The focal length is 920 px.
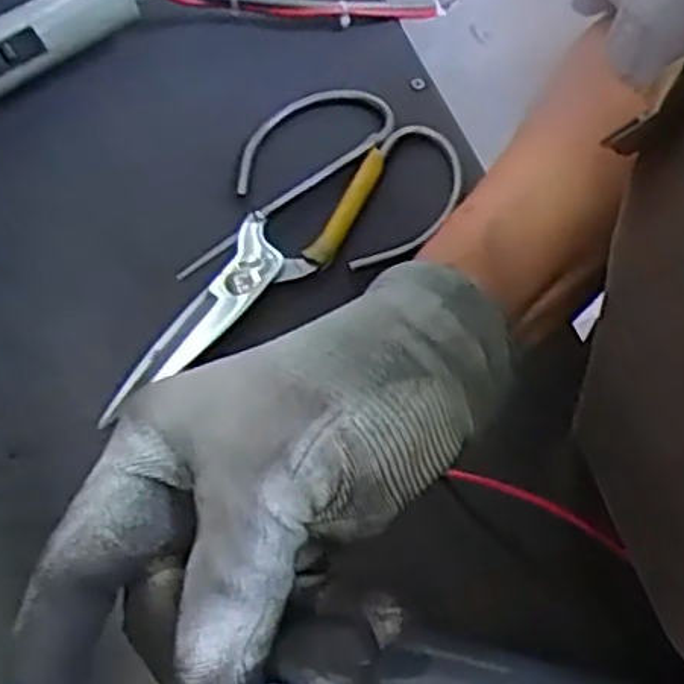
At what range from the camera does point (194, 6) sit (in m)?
0.495

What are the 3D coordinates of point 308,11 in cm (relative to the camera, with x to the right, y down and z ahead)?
(-1.8, -18.1, 49.5)

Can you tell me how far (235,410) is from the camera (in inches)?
9.49

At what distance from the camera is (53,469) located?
15.14 inches

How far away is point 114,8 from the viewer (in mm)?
468

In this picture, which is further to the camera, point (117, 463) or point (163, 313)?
point (163, 313)

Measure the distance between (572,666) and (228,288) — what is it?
0.209m

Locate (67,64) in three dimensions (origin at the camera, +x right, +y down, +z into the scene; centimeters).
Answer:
(-14.2, -14.4, 47.6)

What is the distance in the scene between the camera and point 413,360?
249 millimetres

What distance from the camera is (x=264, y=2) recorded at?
0.494 meters

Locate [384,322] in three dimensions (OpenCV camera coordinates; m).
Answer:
(0.012, -0.006, 0.258)

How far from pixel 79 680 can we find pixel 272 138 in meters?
0.288

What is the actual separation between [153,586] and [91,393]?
0.161 metres

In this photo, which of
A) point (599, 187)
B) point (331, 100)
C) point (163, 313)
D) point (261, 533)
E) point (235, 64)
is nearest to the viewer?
point (261, 533)

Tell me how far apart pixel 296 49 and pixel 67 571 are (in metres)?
0.348

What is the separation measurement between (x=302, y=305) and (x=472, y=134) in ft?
4.722

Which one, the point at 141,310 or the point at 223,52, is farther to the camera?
the point at 223,52

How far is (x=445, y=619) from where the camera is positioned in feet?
1.077

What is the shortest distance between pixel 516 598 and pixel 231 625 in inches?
5.20

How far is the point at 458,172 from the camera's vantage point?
0.441 m

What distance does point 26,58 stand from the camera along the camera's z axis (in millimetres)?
453

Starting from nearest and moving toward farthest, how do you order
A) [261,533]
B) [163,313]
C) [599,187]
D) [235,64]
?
[261,533], [599,187], [163,313], [235,64]

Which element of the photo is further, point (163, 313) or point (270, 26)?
point (270, 26)
